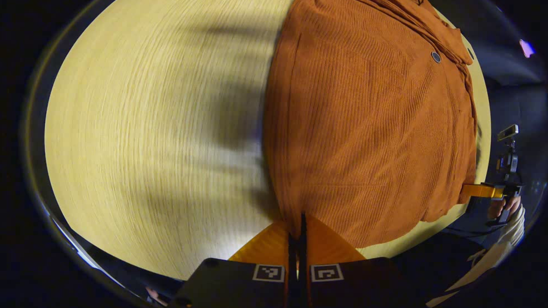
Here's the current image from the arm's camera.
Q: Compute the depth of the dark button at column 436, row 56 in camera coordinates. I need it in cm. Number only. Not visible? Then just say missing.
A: 13.8
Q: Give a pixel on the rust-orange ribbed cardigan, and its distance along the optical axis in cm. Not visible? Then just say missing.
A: column 367, row 125, 12.6 cm
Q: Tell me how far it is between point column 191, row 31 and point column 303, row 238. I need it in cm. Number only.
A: 18.7
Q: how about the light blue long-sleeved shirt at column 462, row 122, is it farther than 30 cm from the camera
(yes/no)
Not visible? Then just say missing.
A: missing
